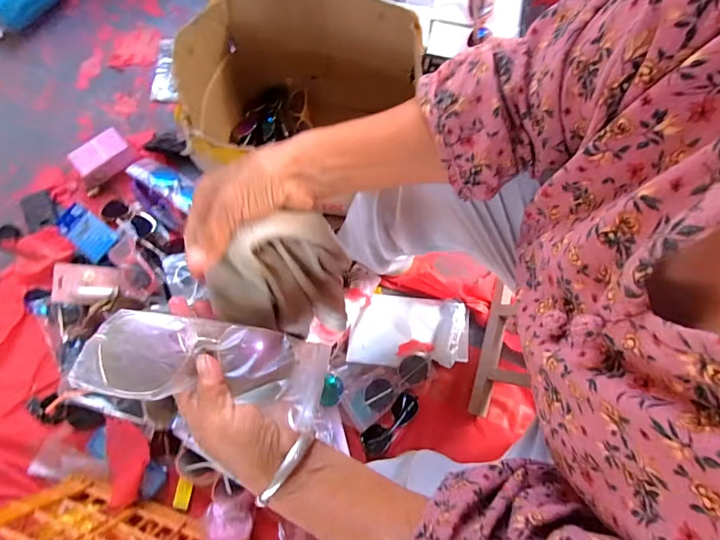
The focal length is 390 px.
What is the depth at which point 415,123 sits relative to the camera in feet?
0.993

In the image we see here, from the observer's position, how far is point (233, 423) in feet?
0.862

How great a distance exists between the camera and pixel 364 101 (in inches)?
33.99

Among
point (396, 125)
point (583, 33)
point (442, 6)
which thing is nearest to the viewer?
point (583, 33)

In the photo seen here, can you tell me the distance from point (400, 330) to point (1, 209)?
87.5 cm

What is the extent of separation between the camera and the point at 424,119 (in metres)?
0.303

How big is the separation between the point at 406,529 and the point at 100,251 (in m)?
0.791

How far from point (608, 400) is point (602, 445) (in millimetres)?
34

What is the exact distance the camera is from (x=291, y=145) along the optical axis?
0.289 meters

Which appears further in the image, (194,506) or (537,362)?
(194,506)

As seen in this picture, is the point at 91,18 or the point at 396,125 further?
the point at 91,18

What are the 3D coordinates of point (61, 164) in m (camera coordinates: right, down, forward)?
(-0.655, -0.233, 0.853)

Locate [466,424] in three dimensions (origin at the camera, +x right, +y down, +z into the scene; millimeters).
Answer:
(203, 295, 743)

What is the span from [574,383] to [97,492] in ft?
2.675

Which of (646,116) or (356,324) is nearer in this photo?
(646,116)

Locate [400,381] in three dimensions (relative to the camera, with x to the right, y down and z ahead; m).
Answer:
(0.076, 0.210, 0.729)

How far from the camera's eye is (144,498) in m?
0.695

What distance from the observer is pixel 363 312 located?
0.768 m

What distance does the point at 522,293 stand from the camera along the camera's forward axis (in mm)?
325

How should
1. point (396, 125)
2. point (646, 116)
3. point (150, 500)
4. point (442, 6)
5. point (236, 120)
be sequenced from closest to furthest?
point (646, 116) → point (396, 125) → point (150, 500) → point (442, 6) → point (236, 120)

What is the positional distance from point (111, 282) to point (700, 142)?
0.877m

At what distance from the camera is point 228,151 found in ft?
1.914

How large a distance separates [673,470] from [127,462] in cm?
78.6
